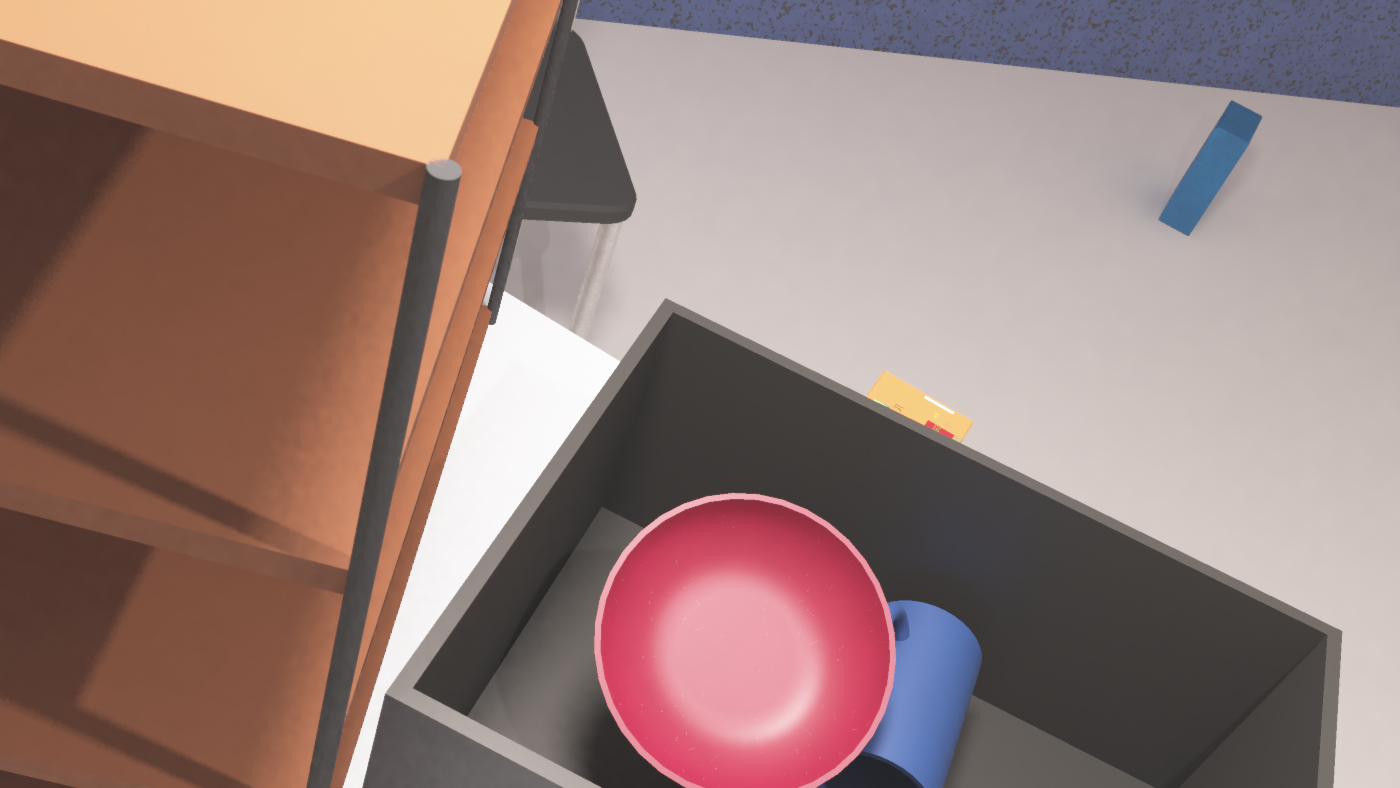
Which is more close to camera, the bowl at column 744, row 645 or the spot at pixel column 584, row 189? Reply in plain English.
The bowl at column 744, row 645, I think.
Given the spot at pixel column 1333, row 463 and the spot at pixel column 952, row 715, return the one farther from the camera. Reply in plain English.
The spot at pixel column 1333, row 463 lies farther out.
Give the 3D distance separating the spot at pixel column 584, row 189 and the spot at pixel column 952, row 715. Reply in plain English.
Around 3.9 feet, point to point.
Checking: how far is the mug at column 919, row 702 from my camera right now? Reply in plain English.
The camera is 2.6 feet from the mug at column 919, row 702.
How far does the camera sit from the spot at pixel column 1251, row 541? Reply in plain English.
I'd say 8.2 feet.
Camera distance of the spot at pixel column 1350, row 556? Reply in plain English.
It's 8.3 feet away.
In the actual world, the spot at pixel column 1251, row 541 is how far from the bowl at column 744, row 645? Reply in plain English.
Just about 6.4 feet.
